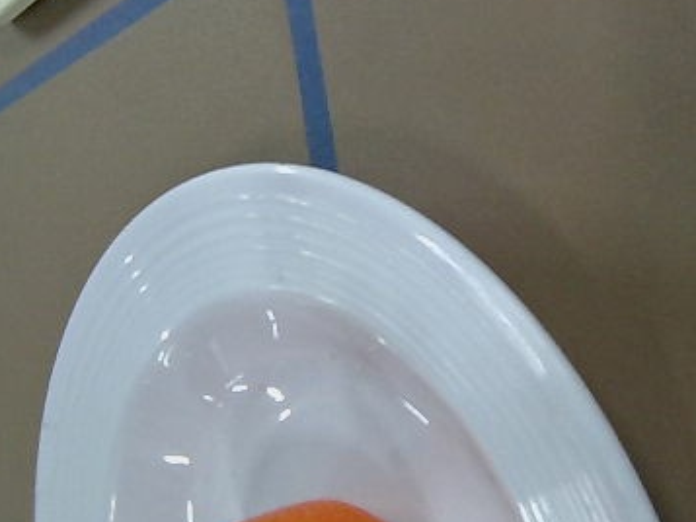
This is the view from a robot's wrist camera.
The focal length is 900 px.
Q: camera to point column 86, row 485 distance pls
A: Approx. 0.274 meters
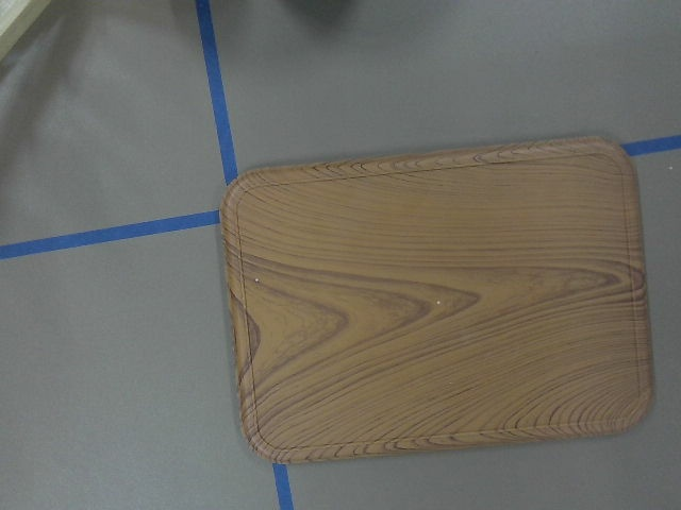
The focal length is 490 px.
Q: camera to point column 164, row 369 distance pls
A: Approx. 0.367 meters
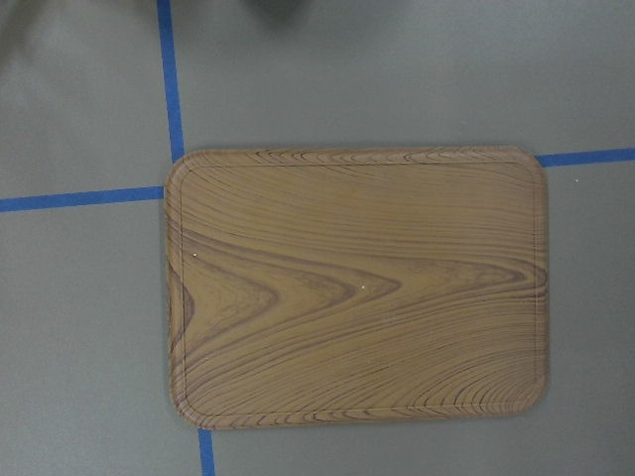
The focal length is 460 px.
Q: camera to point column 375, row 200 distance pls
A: Approx. 0.360 meters
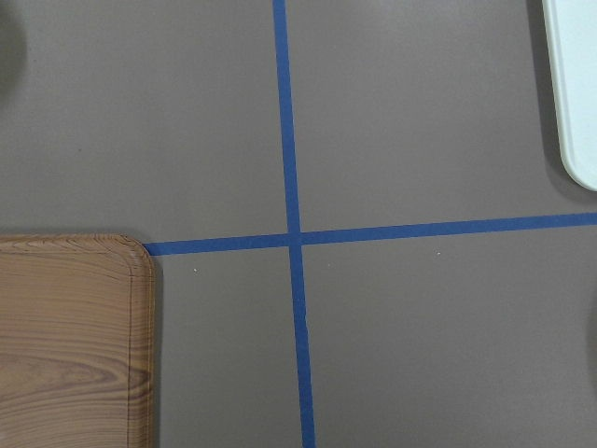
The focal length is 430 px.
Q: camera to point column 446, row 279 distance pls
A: Approx. 0.340 meters
